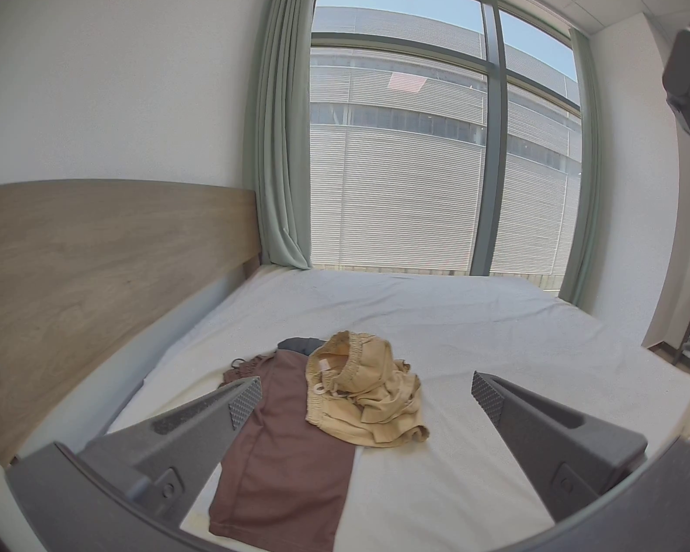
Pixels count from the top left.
lens-to-spot at pixel (275,458) distance: 30 centimetres
camera-to-spot at pixel (213,121) distance: 81 centimetres
real distance the spot at pixel (331,463) to the spot at pixel (285,391): 17 centimetres
